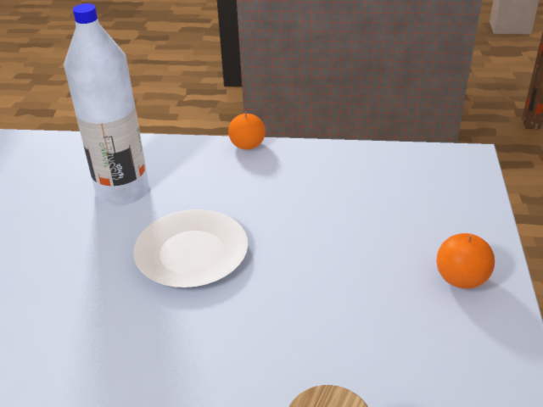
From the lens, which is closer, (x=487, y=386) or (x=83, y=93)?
(x=487, y=386)

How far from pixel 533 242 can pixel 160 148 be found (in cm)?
144.1

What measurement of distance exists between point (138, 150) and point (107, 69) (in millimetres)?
154

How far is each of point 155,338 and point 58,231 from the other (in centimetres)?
27.7

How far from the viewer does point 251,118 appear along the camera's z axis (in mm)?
1162

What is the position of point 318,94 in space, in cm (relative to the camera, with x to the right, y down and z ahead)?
(16.3, -37.6, 233.5)

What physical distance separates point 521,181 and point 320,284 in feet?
5.621

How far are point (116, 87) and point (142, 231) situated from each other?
8.40 inches

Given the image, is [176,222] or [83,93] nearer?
[83,93]

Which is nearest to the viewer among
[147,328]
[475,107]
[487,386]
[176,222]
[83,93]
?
[487,386]

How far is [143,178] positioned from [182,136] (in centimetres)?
17.2

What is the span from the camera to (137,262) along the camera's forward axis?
3.131 ft

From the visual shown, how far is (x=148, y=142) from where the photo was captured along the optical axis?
47.90 inches

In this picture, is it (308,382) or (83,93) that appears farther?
(83,93)

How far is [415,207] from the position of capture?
1.055m

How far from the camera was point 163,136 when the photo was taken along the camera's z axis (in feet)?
4.044

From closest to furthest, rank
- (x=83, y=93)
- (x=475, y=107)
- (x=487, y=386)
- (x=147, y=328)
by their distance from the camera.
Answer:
(x=487, y=386) < (x=147, y=328) < (x=83, y=93) < (x=475, y=107)

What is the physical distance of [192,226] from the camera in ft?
3.359

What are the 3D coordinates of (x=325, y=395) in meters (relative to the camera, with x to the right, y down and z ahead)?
(0.052, 0.184, 0.647)

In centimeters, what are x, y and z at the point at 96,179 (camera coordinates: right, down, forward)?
(-27.4, -3.8, 105.7)

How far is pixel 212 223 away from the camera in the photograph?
1.023 m

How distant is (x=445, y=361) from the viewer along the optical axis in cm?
82.6

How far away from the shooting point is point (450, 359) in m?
0.827
